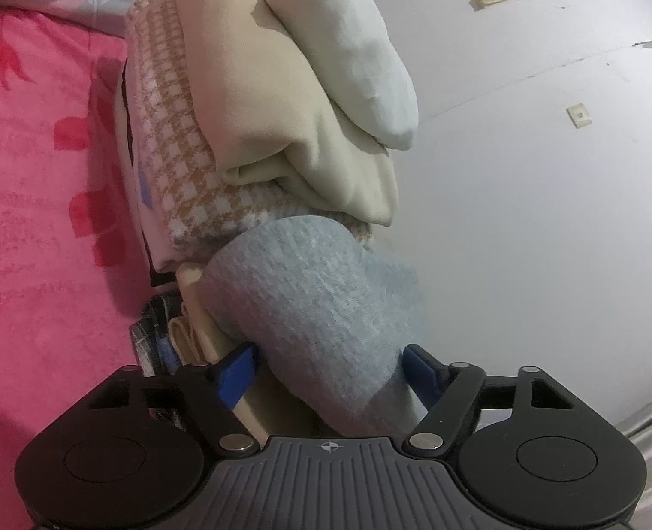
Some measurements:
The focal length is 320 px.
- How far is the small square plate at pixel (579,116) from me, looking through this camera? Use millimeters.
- Approx. 840 millimeters.
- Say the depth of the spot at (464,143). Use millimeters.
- Approx. 1052 millimeters.
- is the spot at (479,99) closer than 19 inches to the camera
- No.
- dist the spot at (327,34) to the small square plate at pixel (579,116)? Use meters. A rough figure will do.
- Approx. 1.27 meters.
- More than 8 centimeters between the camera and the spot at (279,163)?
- Yes.
